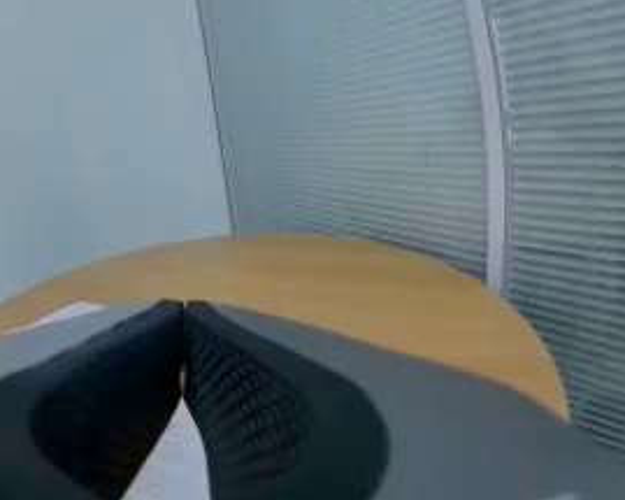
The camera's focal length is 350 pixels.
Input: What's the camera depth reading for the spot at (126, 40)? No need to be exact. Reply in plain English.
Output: The range from the camera to the spot at (126, 40) is 119 cm.
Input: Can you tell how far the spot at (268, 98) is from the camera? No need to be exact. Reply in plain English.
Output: The spot at (268, 98) has a depth from the camera of 111 cm.
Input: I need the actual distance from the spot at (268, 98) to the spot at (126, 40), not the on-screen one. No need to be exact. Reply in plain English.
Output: Taking depth into account, the spot at (268, 98) and the spot at (126, 40) are 77 cm apart.
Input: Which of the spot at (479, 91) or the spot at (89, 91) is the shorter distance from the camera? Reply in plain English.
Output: Between the spot at (479, 91) and the spot at (89, 91), the one closer to the camera is the spot at (479, 91).
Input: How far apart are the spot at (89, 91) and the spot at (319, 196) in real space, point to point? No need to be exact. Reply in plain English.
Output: The spot at (89, 91) and the spot at (319, 196) sit about 106 cm from each other.
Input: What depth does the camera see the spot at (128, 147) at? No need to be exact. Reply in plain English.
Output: The distance from the camera to the spot at (128, 147) is 133 cm.
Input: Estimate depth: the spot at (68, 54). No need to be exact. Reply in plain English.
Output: The spot at (68, 54) has a depth from the camera of 106 cm.
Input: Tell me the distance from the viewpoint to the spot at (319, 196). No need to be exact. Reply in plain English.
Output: The spot at (319, 196) appears at a camera distance of 110 cm.
